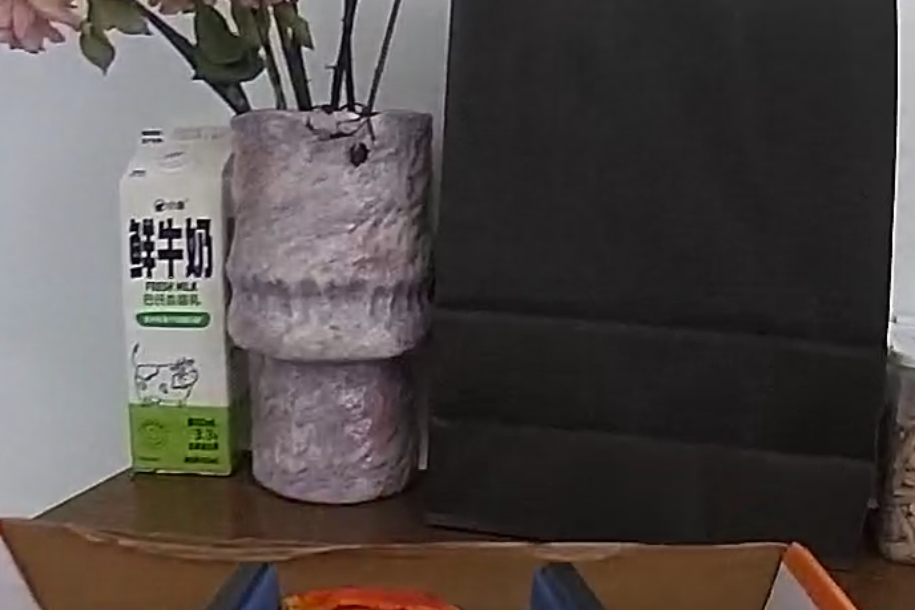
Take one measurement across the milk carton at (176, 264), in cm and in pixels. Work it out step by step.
Real span ≈ 23.2 cm
Edge pixels: (171, 131), (186, 473)
Apparent span = √((186 - 171)² + (473 - 131)²) = 342 px
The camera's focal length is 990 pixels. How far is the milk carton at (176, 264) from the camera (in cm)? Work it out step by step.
Distance from the camera = focal length × real span / apparent span = 990 × 23.2 / 342 = 67.2 cm
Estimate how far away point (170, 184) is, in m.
0.63
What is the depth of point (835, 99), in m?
0.46
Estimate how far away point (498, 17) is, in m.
0.53
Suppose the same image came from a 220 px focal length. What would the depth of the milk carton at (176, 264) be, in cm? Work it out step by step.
Distance from the camera = focal length × real span / apparent span = 220 × 23.2 / 342 = 14.9 cm
